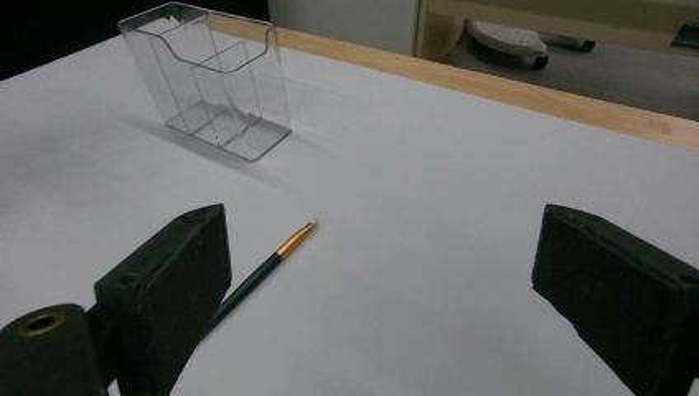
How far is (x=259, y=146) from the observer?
1.031 ft

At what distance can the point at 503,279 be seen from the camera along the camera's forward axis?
22.9cm

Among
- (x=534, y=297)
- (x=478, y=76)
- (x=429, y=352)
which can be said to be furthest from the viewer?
(x=478, y=76)

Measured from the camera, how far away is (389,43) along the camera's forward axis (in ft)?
4.870

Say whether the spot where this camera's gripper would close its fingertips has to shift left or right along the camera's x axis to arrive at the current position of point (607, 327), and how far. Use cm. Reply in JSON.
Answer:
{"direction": "right", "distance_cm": 4.6}

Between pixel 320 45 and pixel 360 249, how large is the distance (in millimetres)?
392

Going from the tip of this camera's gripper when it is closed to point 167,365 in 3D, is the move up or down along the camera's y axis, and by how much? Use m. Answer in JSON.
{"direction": "down", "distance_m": 0.025}

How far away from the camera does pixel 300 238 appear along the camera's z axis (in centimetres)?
25.2

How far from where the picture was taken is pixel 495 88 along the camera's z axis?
0.435 meters

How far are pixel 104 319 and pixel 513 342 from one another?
0.203m

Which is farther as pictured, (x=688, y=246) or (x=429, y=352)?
(x=688, y=246)

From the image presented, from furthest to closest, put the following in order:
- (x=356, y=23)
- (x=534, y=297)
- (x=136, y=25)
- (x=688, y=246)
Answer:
(x=356, y=23)
(x=136, y=25)
(x=688, y=246)
(x=534, y=297)

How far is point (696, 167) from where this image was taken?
0.981 ft

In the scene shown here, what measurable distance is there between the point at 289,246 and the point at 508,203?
169 mm

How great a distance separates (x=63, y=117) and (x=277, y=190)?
0.897ft

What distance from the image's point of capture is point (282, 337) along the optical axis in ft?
0.678

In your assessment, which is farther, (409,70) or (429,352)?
(409,70)

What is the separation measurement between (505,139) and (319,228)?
0.644ft

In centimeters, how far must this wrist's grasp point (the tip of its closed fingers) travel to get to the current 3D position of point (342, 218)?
15.8

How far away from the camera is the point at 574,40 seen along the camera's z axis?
6.081ft

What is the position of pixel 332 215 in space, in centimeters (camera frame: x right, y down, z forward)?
(-1.3, 1.3, 27.2)

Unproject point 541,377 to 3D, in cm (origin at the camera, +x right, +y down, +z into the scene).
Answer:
(10.2, 9.5, 18.7)

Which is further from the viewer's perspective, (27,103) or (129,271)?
(27,103)

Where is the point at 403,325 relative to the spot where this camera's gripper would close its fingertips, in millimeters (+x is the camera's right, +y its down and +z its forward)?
(23, 69, 97)

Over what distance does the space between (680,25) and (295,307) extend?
1.383 metres

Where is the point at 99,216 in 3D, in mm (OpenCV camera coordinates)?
(-194, 15, 278)

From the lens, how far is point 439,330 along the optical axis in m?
0.207
